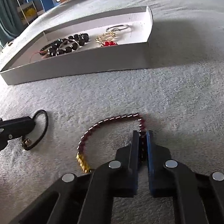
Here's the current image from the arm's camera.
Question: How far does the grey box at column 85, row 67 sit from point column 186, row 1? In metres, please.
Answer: 0.486

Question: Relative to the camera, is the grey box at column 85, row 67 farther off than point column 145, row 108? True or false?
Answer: true

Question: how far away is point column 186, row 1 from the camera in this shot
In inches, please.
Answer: 14.9

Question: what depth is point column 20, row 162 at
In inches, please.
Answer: 5.5

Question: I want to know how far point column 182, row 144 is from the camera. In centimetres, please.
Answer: 10.7

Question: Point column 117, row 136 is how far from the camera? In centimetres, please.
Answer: 13.0

